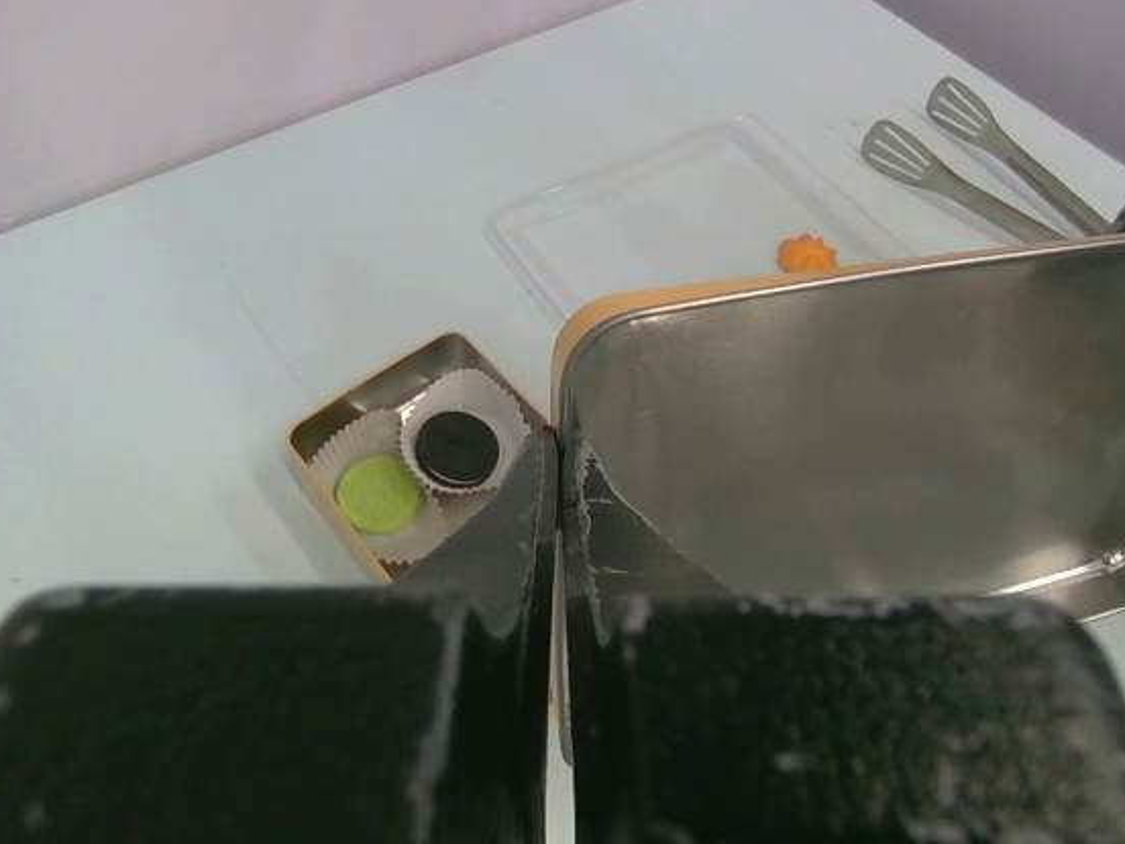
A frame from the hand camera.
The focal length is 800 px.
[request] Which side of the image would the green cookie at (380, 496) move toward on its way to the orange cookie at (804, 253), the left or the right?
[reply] right
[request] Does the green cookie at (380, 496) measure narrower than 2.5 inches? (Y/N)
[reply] Y
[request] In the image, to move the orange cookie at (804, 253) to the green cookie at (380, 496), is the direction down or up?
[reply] down
